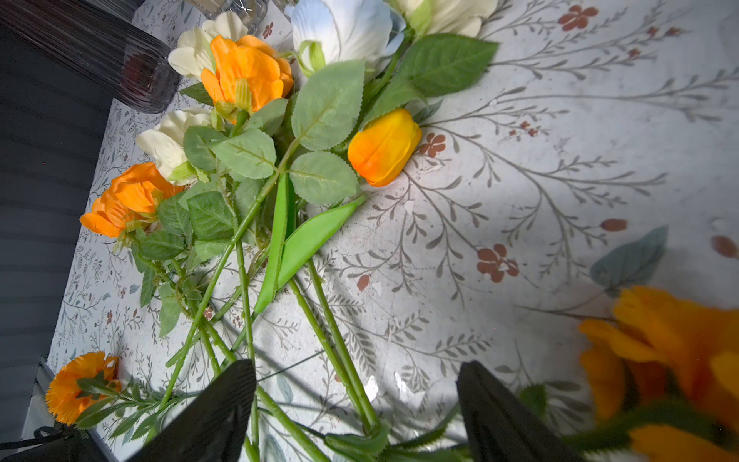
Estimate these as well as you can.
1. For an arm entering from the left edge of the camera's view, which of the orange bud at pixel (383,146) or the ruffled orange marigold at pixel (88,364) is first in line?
the ruffled orange marigold
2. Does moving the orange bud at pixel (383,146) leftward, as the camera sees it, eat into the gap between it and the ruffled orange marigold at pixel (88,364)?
yes
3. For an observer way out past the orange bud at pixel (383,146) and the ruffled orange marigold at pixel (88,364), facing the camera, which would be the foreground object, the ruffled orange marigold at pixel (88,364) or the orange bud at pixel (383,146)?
the ruffled orange marigold
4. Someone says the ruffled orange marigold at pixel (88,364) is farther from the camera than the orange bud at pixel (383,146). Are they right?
yes
